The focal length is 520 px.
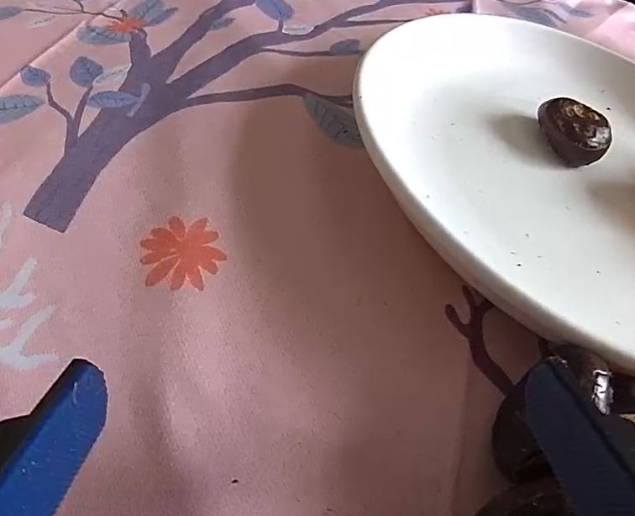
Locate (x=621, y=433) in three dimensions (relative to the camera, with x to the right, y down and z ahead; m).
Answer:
(0.055, 0.033, 0.078)

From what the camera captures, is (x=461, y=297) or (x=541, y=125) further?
(x=541, y=125)

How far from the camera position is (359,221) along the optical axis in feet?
0.667

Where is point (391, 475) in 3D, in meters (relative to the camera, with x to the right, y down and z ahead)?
(0.022, 0.064, 0.141)

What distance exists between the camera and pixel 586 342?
0.135 m

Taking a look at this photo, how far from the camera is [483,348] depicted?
17.2 centimetres

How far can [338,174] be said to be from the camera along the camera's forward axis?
21.9cm

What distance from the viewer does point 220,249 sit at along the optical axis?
187 mm

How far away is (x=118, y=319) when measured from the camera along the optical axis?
0.535 feet

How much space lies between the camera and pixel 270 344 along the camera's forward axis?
0.165 meters

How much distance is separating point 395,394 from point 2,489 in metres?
0.119

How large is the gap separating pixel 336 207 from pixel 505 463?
11.7cm

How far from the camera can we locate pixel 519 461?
0.129 m

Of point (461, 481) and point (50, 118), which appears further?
point (50, 118)

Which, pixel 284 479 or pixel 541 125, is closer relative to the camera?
pixel 284 479

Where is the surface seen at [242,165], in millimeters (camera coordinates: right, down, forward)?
(-32, -40, 217)

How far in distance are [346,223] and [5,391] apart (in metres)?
0.139

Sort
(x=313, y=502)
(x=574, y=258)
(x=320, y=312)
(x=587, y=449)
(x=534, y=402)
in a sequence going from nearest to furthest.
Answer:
1. (x=587, y=449)
2. (x=534, y=402)
3. (x=313, y=502)
4. (x=320, y=312)
5. (x=574, y=258)

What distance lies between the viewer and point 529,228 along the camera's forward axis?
204 millimetres

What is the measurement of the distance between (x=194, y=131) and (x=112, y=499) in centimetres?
16.3

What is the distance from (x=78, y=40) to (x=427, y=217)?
25.3 centimetres

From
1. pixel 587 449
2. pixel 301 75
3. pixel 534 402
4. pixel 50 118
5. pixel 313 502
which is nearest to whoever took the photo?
pixel 587 449

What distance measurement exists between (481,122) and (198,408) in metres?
0.196
